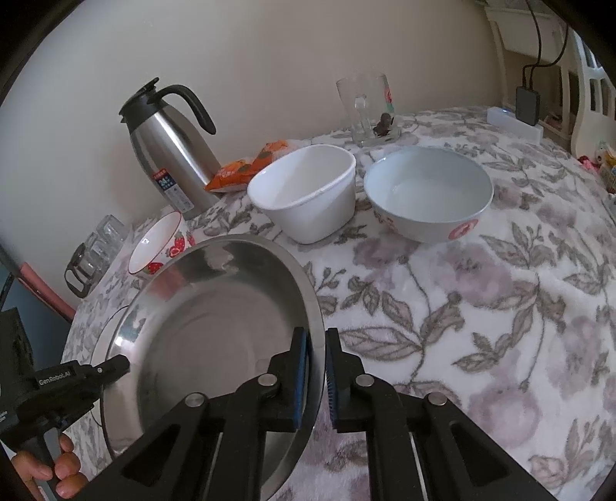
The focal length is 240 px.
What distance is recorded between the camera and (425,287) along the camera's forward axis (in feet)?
0.557

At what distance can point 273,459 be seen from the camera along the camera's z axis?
107 millimetres

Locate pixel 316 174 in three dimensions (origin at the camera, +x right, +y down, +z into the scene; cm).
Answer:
(0.5, -11.7, 26.8)

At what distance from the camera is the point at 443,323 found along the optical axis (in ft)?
0.487

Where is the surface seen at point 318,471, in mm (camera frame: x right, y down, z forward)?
(4, 133, 116)

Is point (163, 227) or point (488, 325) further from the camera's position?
point (163, 227)

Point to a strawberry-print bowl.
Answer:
(161, 242)

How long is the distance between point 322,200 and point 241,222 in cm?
16.3

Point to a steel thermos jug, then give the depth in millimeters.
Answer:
(169, 153), 305 millimeters

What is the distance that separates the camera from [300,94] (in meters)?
0.388

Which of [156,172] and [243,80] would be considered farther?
[243,80]

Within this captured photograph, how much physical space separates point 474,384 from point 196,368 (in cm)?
20.8

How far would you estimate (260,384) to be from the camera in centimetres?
7.6

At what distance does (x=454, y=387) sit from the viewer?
12.0 cm

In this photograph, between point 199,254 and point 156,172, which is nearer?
point 199,254

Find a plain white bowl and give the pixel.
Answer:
(303, 192)

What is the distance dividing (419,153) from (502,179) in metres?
0.123

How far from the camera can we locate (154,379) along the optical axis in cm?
17.6

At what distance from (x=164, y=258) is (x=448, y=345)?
30.5cm

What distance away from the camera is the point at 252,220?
0.311 metres

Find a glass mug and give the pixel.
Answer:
(366, 112)

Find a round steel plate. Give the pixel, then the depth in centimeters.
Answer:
(216, 315), 18.8 centimeters
